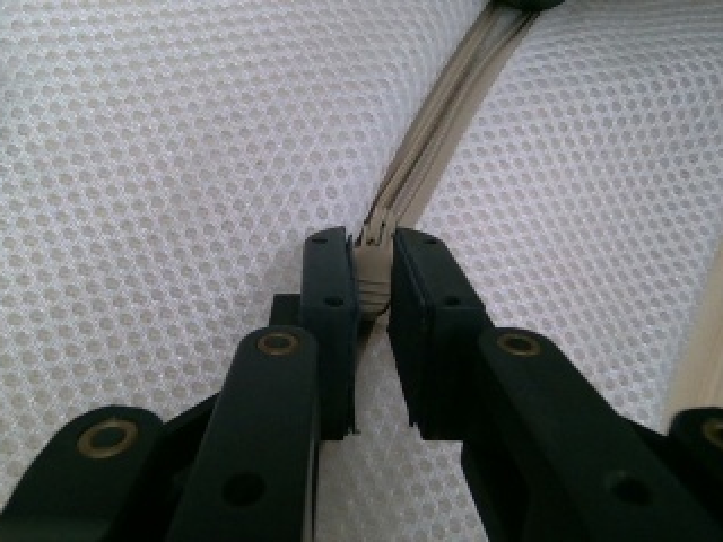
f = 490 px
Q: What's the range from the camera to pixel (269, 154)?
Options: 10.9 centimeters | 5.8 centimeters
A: 10.9 centimeters
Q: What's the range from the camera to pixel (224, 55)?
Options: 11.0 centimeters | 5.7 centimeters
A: 11.0 centimeters
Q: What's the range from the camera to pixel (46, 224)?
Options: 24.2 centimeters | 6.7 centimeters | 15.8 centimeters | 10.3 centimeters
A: 10.3 centimeters
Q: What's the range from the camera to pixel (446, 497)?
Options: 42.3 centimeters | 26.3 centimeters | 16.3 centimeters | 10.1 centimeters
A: 10.1 centimeters
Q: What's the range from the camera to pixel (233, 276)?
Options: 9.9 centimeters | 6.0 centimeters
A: 9.9 centimeters
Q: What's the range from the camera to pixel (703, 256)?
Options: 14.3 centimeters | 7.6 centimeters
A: 14.3 centimeters
